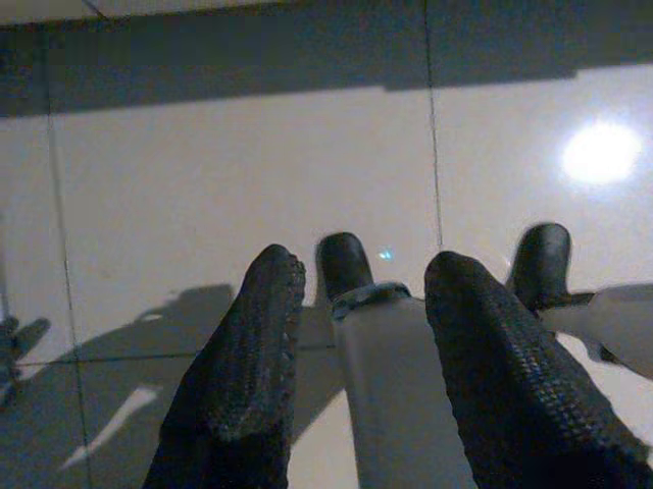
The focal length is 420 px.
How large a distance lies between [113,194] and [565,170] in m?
0.665

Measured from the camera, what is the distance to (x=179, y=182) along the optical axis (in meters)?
0.606

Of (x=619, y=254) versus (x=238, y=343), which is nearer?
(x=238, y=343)

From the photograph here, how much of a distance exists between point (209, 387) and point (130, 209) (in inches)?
24.58

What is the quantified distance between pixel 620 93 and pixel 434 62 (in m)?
0.263

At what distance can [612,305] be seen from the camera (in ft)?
1.352

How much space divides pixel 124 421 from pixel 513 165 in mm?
709

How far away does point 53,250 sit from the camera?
616 mm

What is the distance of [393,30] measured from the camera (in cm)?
57.8

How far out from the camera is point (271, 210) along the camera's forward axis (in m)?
0.606

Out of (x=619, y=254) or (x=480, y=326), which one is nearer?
(x=480, y=326)

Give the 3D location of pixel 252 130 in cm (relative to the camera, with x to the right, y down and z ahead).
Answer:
(-11.4, -16.4, 59.1)

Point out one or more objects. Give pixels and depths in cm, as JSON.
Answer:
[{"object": "tiled floor", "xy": [205, 163], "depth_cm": 60.0}]

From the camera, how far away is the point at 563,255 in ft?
1.922

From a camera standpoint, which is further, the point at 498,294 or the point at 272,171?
the point at 272,171

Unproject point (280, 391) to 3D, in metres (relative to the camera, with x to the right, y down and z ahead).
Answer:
(-0.008, 0.023, 0.064)

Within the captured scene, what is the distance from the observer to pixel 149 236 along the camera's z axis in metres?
0.616

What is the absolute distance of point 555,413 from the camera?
5.7 cm
